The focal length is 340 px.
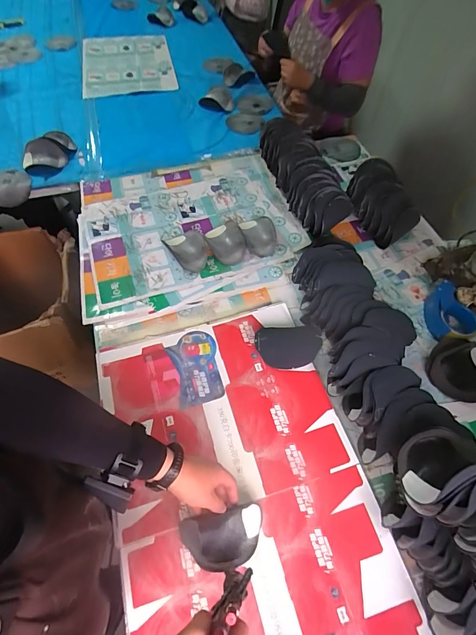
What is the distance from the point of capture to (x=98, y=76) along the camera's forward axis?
1.542 meters

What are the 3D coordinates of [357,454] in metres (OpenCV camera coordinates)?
(0.241, 0.277, 0.678)

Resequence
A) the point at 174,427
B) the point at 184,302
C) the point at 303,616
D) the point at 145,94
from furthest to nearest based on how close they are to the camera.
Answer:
the point at 145,94 > the point at 184,302 > the point at 174,427 > the point at 303,616

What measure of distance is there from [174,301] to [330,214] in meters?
0.505

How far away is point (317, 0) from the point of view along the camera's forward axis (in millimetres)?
1552

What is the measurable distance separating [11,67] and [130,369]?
182.1 centimetres

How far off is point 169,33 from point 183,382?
2398 mm

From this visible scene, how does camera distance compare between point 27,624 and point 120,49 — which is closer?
point 27,624

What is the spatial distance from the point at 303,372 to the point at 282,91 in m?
1.458

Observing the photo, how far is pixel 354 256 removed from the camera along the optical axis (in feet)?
2.792

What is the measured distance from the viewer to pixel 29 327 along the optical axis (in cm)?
101.3

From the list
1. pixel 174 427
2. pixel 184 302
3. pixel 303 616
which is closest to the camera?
pixel 303 616

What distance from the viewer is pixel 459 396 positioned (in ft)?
2.482

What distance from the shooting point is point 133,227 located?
3.308ft

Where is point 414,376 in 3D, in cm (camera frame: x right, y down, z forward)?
(35.7, 11.9, 68.1)

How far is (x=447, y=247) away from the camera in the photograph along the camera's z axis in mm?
1033

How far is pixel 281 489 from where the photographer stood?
0.643m

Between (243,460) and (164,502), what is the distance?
6.52 inches

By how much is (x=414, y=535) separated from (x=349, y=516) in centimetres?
10.8

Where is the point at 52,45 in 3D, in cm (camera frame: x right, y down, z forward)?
(-96.9, -142.2, 175.7)

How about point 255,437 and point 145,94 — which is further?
point 145,94

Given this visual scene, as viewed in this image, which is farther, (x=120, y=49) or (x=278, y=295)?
(x=120, y=49)

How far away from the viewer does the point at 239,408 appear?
0.724 metres
